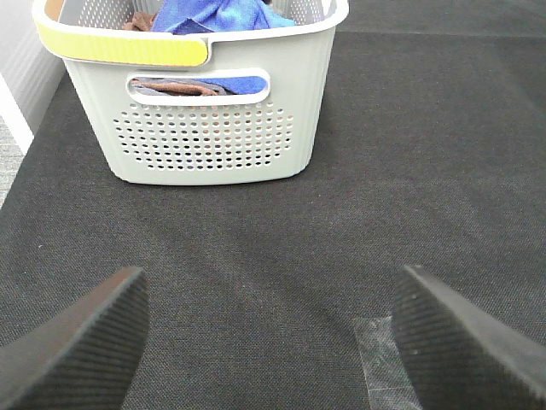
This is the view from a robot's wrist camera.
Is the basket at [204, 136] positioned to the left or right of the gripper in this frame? left
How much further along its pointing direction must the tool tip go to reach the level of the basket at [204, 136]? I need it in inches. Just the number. 11.7
